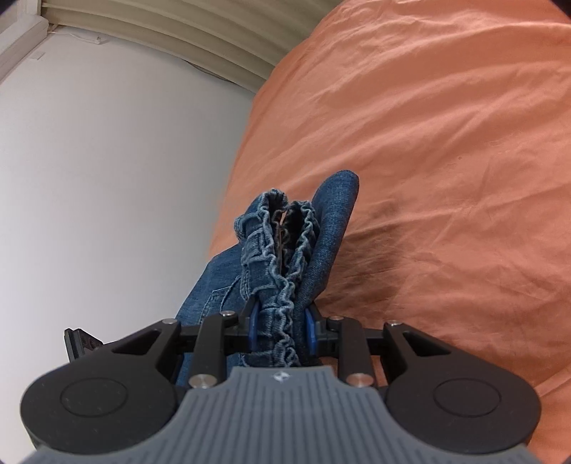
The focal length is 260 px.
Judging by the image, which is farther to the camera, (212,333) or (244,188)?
(244,188)

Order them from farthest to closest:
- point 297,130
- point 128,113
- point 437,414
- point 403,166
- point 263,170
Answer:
point 128,113 > point 263,170 > point 297,130 > point 403,166 > point 437,414

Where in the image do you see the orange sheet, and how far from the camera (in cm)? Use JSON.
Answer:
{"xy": [446, 143], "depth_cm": 19.1}

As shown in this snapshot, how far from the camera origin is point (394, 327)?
0.085 metres

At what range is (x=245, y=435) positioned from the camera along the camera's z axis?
0.130 feet

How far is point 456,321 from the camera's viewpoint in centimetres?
14.5

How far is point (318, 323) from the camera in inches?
3.90

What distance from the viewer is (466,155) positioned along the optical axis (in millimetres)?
172

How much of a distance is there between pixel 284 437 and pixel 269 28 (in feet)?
5.217

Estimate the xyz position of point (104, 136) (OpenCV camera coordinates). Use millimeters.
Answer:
(-834, -486, 991)

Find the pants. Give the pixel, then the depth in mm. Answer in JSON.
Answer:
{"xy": [332, 228], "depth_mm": 143}

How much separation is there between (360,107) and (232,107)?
1.340 m

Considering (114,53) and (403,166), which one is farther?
(114,53)

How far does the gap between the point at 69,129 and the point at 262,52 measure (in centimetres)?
111.7

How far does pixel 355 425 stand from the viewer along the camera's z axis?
0.042 meters

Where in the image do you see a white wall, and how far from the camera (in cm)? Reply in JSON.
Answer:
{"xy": [107, 161], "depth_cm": 98.0}

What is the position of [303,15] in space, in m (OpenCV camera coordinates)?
(0.112, -1.139, 1.002)

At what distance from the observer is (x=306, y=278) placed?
0.432 ft

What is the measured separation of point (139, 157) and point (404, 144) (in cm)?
117.8

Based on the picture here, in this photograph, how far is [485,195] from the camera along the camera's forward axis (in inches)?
5.98
